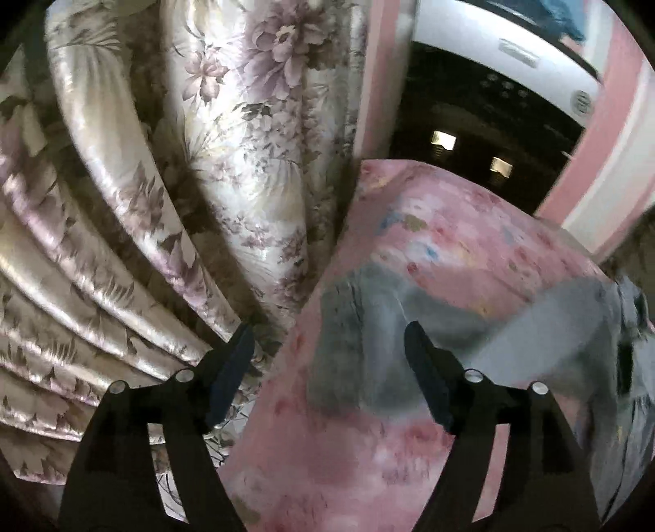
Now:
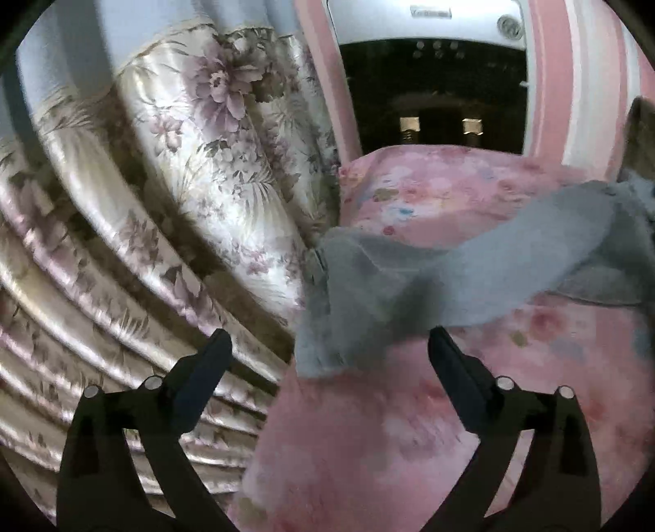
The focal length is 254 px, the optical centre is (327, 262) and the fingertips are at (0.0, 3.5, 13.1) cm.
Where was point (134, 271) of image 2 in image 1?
[129, 233]
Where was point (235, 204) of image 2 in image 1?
[255, 177]
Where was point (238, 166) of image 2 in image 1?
[273, 139]
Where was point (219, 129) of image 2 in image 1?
[267, 92]
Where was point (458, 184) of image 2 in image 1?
[482, 238]
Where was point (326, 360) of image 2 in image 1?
[343, 399]
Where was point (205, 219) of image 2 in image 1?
[217, 182]
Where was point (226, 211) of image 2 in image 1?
[242, 181]
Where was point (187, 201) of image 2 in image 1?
[203, 159]
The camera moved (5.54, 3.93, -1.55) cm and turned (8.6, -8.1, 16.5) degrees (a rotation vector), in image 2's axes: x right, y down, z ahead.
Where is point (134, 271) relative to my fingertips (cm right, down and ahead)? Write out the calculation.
Same point in image 1: (129, 233)
Lens distortion: too large to triangulate
Depth ≈ 20.4 cm
Right of the camera ≈ -19.6 cm
Down from the camera ≈ 0.9 cm
Offset = (right, down, depth) - fingertips = (-19.6, 0.9, 20.4) - (0.0, 3.5, 13.1) = (-19.6, -2.6, 7.3) cm
Between the fingers? no
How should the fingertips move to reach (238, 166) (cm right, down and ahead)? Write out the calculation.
Same point in image 1: (273, 139)
Lens distortion: large, but it mostly cancels out here
Without the rotation = (273, 139) rotated by (-8.6, 8.1, -16.5) degrees = (286, 199)
Disparity in x = 286 - 238 = 48 px
Pixels from centre = 286 - 327 = -41 px
Depth = (focal length · move right - pixels from centre · move ahead) / disparity = (254 · 5.54 - (-41) · (-1.55)) / 48 = (1407.16 - 63.55) / 48 = 1343.61 / 48 = 28.0 cm
Right of the camera ≈ -10.8 cm
Down from the camera ≈ -11.7 cm
Offset = (right, down, depth) - fingertips = (-10.8, -11.7, 28.0) - (0.0, 3.5, 13.1) = (-10.8, -15.2, 14.9) cm
Between the fingers? no
